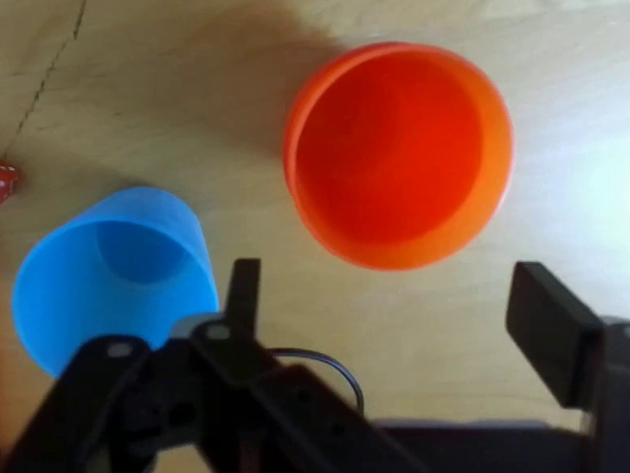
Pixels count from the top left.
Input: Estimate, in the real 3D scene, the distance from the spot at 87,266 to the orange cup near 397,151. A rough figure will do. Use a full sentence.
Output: The straight-line distance between the spot at 87,266 and the orange cup near 397,151 is 160 mm.
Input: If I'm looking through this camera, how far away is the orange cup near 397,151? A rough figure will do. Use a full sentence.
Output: Seen from the camera, the orange cup near 397,151 lies at a depth of 290 mm.
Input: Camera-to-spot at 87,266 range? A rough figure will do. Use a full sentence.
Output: The distance between the lens and the spot at 87,266 is 279 mm.
